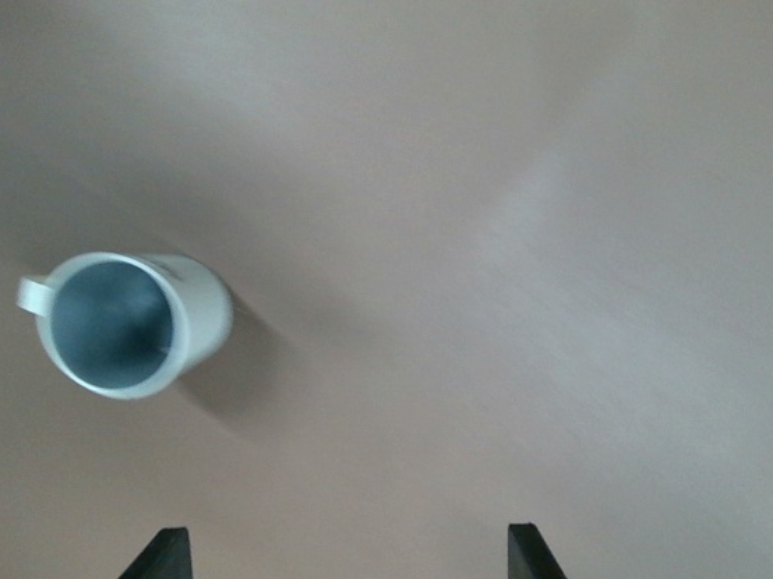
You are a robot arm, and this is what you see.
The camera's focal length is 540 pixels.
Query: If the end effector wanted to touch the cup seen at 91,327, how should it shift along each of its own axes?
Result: Left 16.9 centimetres, up 4.6 centimetres, forward 17.4 centimetres
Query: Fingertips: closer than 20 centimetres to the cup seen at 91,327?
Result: No
